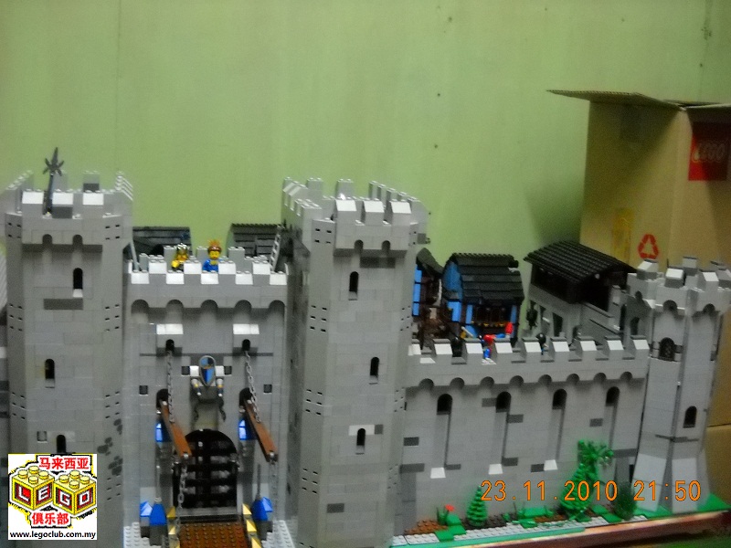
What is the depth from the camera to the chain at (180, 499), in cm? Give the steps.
Opposite edges: (179, 462), (179, 540)
True size parallel to the image plane ≈ 6.9 cm
Size in the image = 540 - 462 = 78 px
Focal length ≈ 870 px
Depth = focal length * true size / size in the image = 870 * 6.9 / 78 = 77.0 cm
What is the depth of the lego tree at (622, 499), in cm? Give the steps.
Opposite edges: (621, 484), (626, 520)
True size parallel to the image plane ≈ 3.9 cm
Size in the image = sqrt((626 - 621)^2 + (520 - 484)^2) = 36 px
Depth = focal length * true size / size in the image = 870 * 3.9 / 36 = 94.2 cm
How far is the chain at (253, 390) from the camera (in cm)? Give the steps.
Opposite edges: (245, 351), (257, 420)
True size parallel to the image plane ≈ 6.6 cm
Size in the image = sqrt((257 - 245)^2 + (420 - 351)^2) = 70 px
Depth = focal length * true size / size in the image = 870 * 6.6 / 70 = 82.0 cm
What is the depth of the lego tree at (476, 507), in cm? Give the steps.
Opposite edges: (478, 486), (478, 527)
True size parallel to the image plane ≈ 4.2 cm
Size in the image = 527 - 486 = 41 px
Depth = focal length * true size / size in the image = 870 * 4.2 / 41 = 89.1 cm
